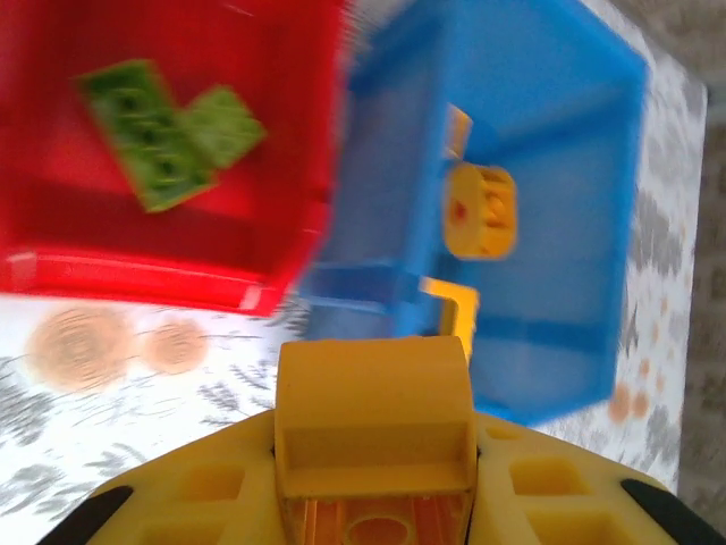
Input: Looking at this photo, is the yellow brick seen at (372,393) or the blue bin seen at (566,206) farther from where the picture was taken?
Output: The blue bin
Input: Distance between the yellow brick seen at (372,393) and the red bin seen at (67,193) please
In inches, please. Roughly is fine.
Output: Around 8 in
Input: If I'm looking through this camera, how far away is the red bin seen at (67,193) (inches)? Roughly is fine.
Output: Around 8 in
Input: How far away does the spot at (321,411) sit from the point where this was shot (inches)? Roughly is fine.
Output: Around 3 in
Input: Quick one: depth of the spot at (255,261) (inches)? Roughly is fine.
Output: Around 9 in
